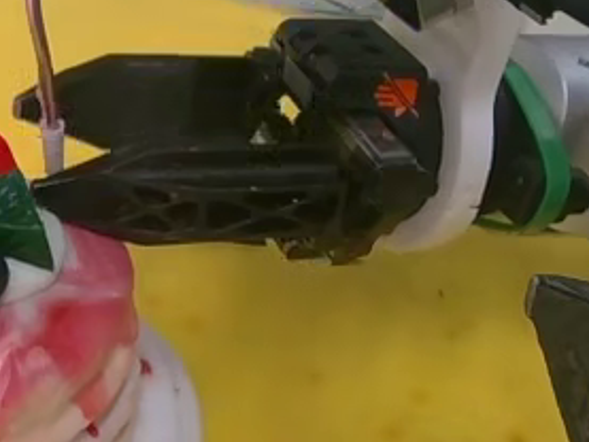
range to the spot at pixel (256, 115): 243mm.
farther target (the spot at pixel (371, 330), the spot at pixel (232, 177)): The spot at pixel (371, 330).
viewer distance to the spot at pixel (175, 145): 203mm.
